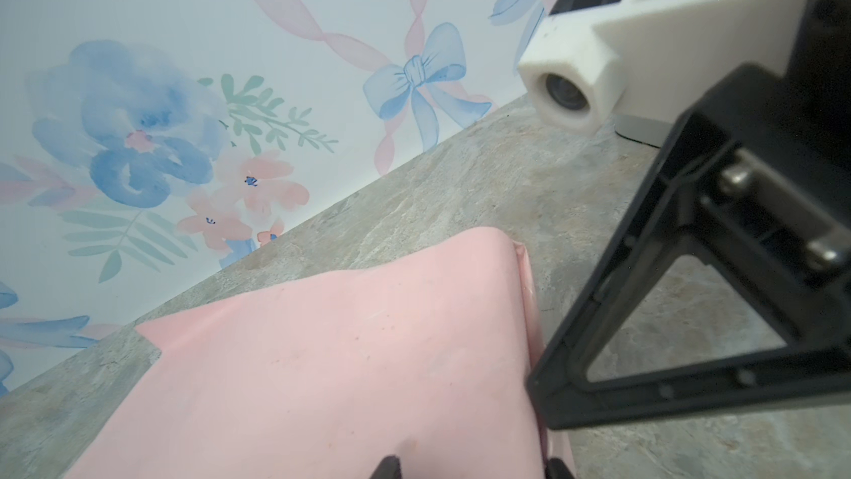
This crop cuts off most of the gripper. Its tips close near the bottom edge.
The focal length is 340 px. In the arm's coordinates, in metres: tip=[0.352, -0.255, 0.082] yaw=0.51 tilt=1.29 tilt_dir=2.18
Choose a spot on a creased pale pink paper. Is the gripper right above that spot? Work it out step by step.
Creased pale pink paper: at (317, 375)
Going straight down, the gripper lands at: (473, 477)
Gap right in the picture ≈ -0.060 m
Gap up in the picture ≈ 0.038 m
Picture right, in the arm's axes = (cos(yaw), sin(yaw)) = (cos(0.51), sin(0.51)) = (0.873, 0.488)
Picture up, in the arm's axes = (-sin(yaw), cos(yaw)) = (-0.488, 0.873)
Move = gap right × picture right + gap up × picture up = -0.060 × (0.873, 0.488) + 0.038 × (-0.488, 0.873) = (-0.071, 0.004) m
New position = tip + move = (0.352, -0.255) + (-0.071, 0.004) = (0.281, -0.251) m
Distance to move = √((-0.071)² + 0.004²) = 0.071 m
Lined up (within 0.02 m)? 0.071 ≥ 0.02, so no
